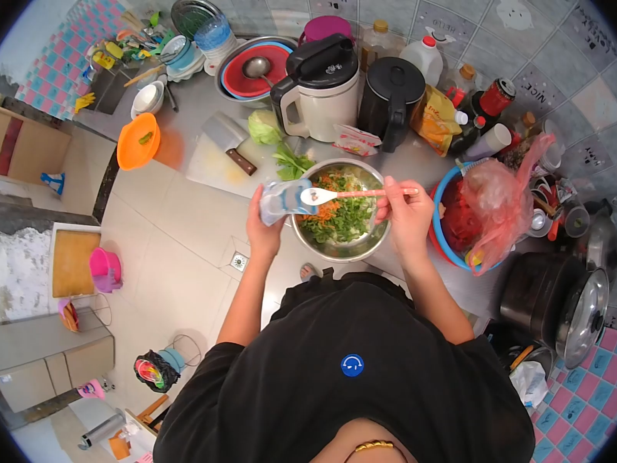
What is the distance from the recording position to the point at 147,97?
2.274 ft

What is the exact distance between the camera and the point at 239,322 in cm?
40.6

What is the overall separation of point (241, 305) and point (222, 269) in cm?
118.0

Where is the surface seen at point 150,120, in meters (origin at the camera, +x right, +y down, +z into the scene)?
(-0.651, -0.454, 0.732)

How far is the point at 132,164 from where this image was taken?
26.25 inches

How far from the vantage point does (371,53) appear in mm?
457

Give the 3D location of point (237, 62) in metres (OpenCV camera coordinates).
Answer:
(-0.251, -0.592, 0.648)

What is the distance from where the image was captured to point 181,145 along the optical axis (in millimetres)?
791

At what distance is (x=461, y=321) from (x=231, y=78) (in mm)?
909

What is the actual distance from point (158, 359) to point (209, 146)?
1.345 metres

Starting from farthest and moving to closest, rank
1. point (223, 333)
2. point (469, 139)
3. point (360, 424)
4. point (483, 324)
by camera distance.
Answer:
point (483, 324), point (469, 139), point (223, 333), point (360, 424)

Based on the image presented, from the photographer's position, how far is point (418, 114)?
0.560m

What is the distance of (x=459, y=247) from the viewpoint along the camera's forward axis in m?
0.501

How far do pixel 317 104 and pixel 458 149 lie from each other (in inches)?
17.49

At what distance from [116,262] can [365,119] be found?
7.583 feet

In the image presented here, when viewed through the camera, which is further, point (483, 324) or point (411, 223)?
point (483, 324)

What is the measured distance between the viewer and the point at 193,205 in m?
1.564

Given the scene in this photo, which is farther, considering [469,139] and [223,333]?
[469,139]

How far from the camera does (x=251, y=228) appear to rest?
44.2cm

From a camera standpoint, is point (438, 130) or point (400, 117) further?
point (438, 130)

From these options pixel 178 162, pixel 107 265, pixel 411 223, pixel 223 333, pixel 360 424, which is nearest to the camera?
pixel 360 424

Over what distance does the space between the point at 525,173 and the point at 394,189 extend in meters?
0.314

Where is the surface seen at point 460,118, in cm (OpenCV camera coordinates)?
(35.4, -26.6, 42.5)
